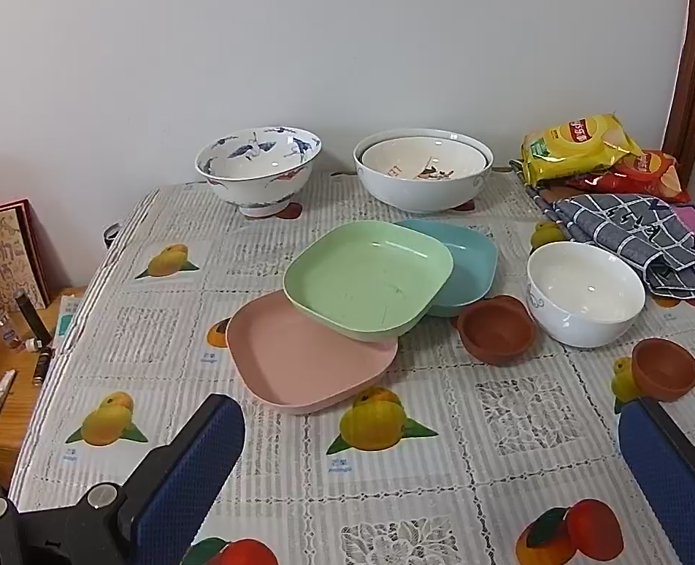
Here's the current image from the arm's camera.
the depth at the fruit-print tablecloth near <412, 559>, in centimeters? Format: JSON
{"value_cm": 25.9}
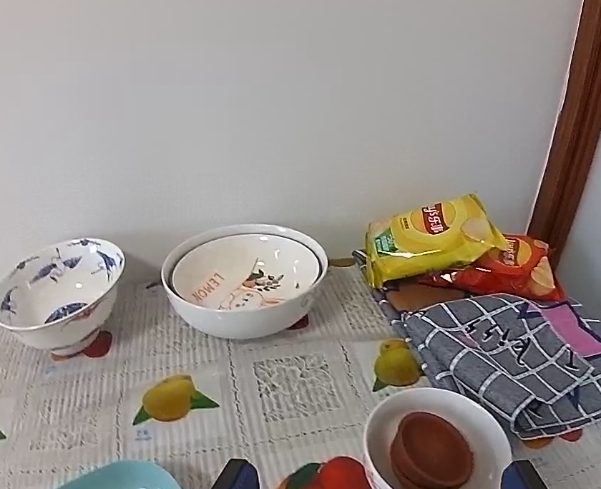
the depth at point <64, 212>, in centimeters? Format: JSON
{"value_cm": 53.6}
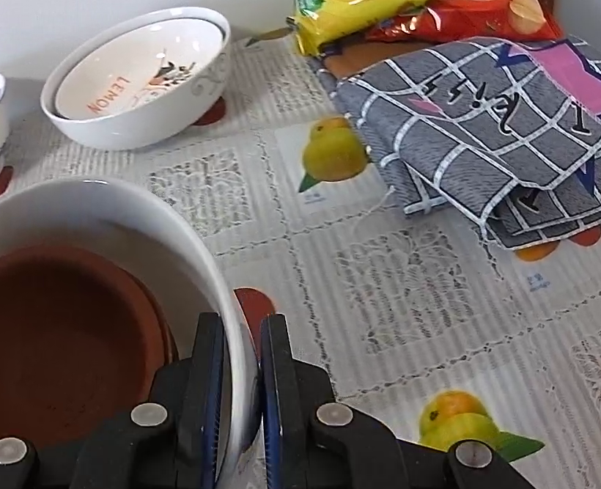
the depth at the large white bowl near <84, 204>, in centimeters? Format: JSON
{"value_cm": 12.5}
